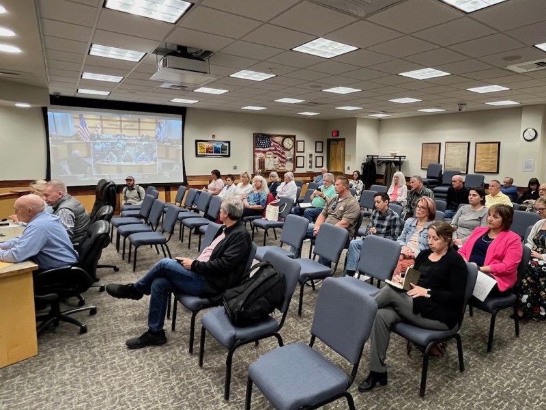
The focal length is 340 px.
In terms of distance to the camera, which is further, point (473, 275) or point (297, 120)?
point (297, 120)

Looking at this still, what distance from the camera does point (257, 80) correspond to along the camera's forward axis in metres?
5.92

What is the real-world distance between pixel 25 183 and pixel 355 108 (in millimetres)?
8091

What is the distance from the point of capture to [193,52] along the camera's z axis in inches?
172

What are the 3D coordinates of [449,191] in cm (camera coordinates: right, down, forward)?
(327, -25, 637)

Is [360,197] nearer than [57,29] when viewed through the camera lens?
No

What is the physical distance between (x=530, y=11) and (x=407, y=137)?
8.39 meters

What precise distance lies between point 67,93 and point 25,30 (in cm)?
482

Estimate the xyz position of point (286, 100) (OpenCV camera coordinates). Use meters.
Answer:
(0.33, -2.43, 8.02)

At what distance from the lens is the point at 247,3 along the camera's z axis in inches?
115

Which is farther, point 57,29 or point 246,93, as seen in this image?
point 246,93

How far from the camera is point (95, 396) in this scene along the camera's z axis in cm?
218

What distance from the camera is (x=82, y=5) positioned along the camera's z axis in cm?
295

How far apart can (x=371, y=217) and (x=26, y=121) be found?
25.4 ft

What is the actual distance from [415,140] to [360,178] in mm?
2053

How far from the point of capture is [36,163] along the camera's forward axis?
782 cm

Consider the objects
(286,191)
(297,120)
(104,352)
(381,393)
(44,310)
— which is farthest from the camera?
(297,120)

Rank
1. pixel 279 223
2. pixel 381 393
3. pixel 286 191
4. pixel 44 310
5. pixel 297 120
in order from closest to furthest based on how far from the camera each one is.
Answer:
1. pixel 381 393
2. pixel 44 310
3. pixel 279 223
4. pixel 286 191
5. pixel 297 120

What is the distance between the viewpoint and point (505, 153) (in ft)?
29.5

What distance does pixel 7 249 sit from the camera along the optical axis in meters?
2.72

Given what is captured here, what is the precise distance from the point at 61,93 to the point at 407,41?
6999 millimetres

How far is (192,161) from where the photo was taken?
31.9 feet

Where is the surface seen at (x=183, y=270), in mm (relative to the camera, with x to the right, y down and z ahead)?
(-679, 493, 2602)
